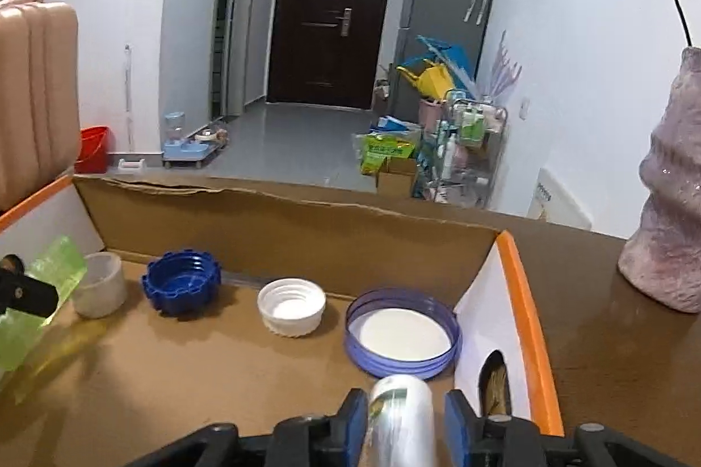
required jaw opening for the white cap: 42 mm.
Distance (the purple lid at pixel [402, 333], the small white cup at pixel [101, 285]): 197 mm.
